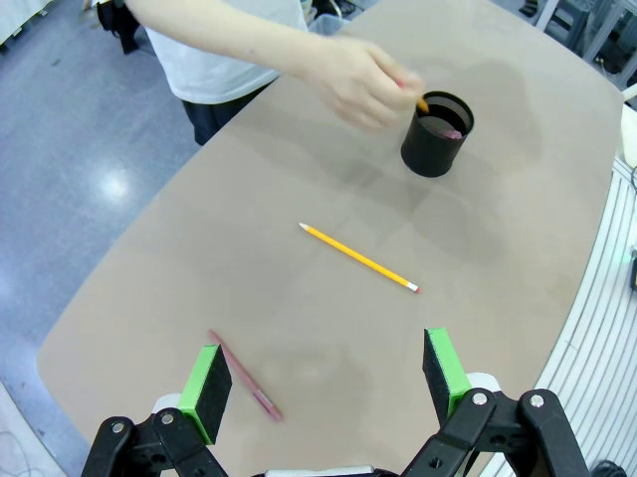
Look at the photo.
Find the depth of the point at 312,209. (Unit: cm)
The point at 312,209 sits about 50.2 cm away.
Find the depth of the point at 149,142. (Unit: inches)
It's 66.5 in away.
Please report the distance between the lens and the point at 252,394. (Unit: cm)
Approximately 42.2 cm.
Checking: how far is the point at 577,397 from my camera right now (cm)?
About 51.6 cm.
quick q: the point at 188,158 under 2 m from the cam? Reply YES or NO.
YES
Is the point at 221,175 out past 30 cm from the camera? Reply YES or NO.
YES
